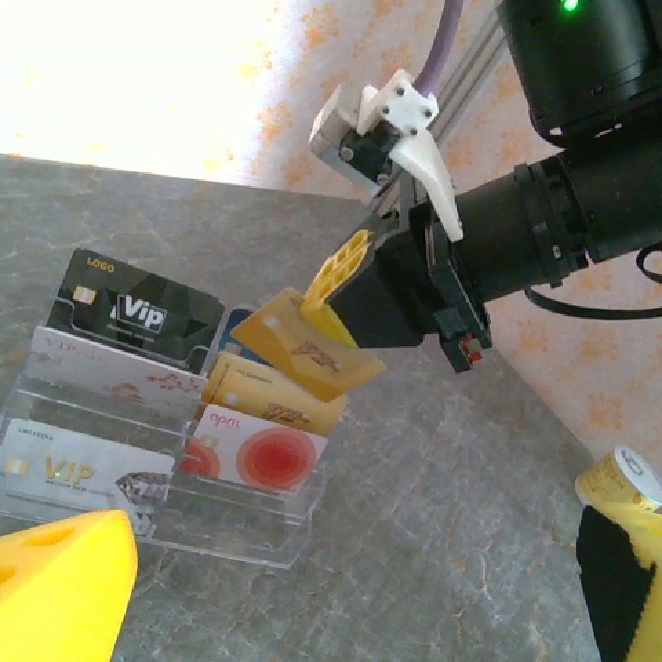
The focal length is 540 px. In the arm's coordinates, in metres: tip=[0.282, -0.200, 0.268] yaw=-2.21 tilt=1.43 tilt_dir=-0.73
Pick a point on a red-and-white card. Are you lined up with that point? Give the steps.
Red-and-white card: at (261, 457)
Spot straight below the gripper: below the picture
Error right in the picture ≈ 0.046 m
Error up in the picture ≈ 0.190 m
Picture right, in the arm's axes = (cos(yaw), sin(yaw)) = (cos(-2.21), sin(-2.21)) = (-0.597, -0.803)
Picture up, in the arm's axes = (-sin(yaw), cos(yaw)) = (0.803, -0.597)
Move = error right × picture right + error up × picture up = 0.046 × (-0.597, -0.803) + 0.190 × (0.803, -0.597) = (0.125, -0.150) m
New position = tip + move = (0.282, -0.200) + (0.125, -0.150) = (0.407, -0.350) m
Length of the move = √(0.125² + (-0.150)²) = 0.195 m
Lined up (within 0.02 m)? 0.195 ≥ 0.02, so no
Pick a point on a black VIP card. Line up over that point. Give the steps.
Black VIP card: at (138, 311)
Spot straight below the gripper: below the picture
Error right in the picture ≈ -0.064 m
Error up in the picture ≈ 0.220 m
Picture right, in the arm's axes = (cos(yaw), sin(yaw)) = (cos(-2.21), sin(-2.21)) = (-0.597, -0.803)
Picture up, in the arm's axes = (-sin(yaw), cos(yaw)) = (0.803, -0.597)
Move = error right × picture right + error up × picture up = -0.064 × (-0.597, -0.803) + 0.220 × (0.803, -0.597) = (0.215, -0.080) m
New position = tip + move = (0.282, -0.200) + (0.215, -0.080) = (0.497, -0.280) m
Length of the move = √(0.215² + (-0.080)²) = 0.229 m
Already lined up (within 0.02 m)? 0.229 ≥ 0.02, so no
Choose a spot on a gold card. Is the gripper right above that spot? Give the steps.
Gold card: at (309, 348)
Spot straight below the gripper: below the picture
Error right in the picture ≈ 0.034 m
Error up in the picture ≈ 0.201 m
Picture right, in the arm's axes = (cos(yaw), sin(yaw)) = (cos(-2.21), sin(-2.21)) = (-0.597, -0.803)
Picture up, in the arm's axes = (-sin(yaw), cos(yaw)) = (0.803, -0.597)
Move = error right × picture right + error up × picture up = 0.034 × (-0.597, -0.803) + 0.201 × (0.803, -0.597) = (0.141, -0.147) m
New position = tip + move = (0.282, -0.200) + (0.141, -0.147) = (0.423, -0.347) m
Length of the move = √(0.141² + (-0.147)²) = 0.204 m
Lined up (within 0.02 m)? 0.204 ≥ 0.02, so no
